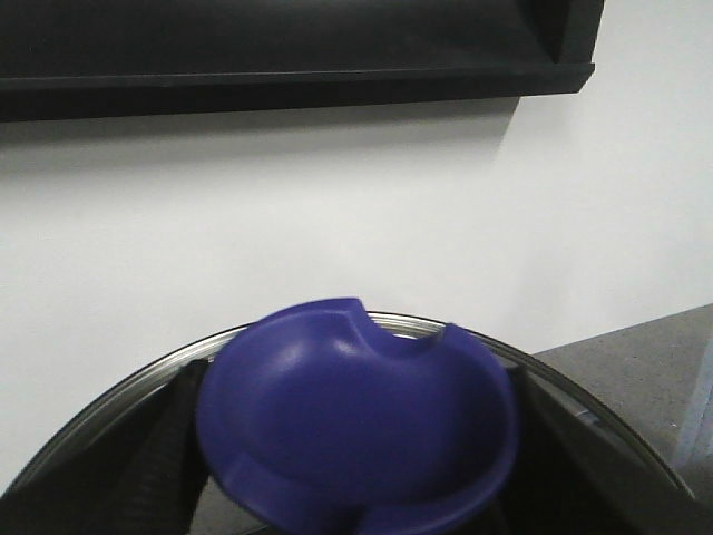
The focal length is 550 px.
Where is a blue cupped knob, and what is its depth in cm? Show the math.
Position in the image: (342, 426)
Edge pixels: (197, 416), (516, 416)
Size in the image = 516 - 197 = 319 px
True size: about 5.7 cm
Depth = focal length * true size / size in the image = 550 * 5.7 / 319 = 9.8 cm
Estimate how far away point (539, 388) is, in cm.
10.3
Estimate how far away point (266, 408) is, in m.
0.11
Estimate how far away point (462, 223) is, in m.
0.52
